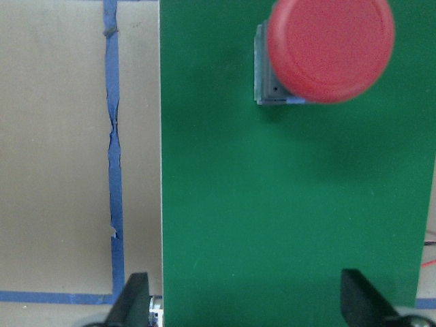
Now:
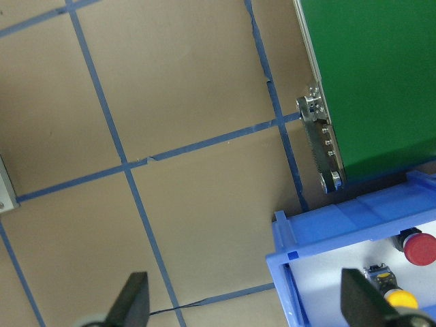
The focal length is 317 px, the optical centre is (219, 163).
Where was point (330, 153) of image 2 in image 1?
out of view
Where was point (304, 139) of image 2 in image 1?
out of view
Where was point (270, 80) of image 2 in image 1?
[118, 235]
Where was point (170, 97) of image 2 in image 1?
out of view
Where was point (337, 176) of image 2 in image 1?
out of view
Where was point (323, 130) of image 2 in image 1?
out of view
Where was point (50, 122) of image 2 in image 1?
out of view
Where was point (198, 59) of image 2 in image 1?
[4, 161]
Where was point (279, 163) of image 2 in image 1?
out of view
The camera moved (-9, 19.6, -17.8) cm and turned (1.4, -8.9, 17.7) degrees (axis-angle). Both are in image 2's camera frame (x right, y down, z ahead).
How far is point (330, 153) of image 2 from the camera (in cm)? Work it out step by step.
Same point in image 1: out of view, so can't triangulate
Depth by eye: about 38.7 cm
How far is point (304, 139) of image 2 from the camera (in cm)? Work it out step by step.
Same point in image 1: out of view, so can't triangulate
Depth by eye: about 44.9 cm
